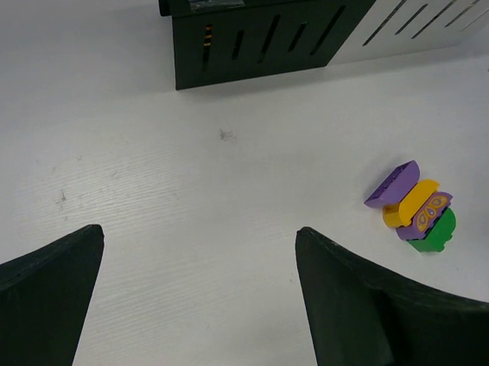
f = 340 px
If this photo were printed on thin paper and viewed from the back against a light, which side would the purple brick located at (403,178) be on, right or left?
=> Left.
If a crop mistakenly cut the purple brick located at (403,178) out of the photo, which half was kept, left or right?
=> Left.
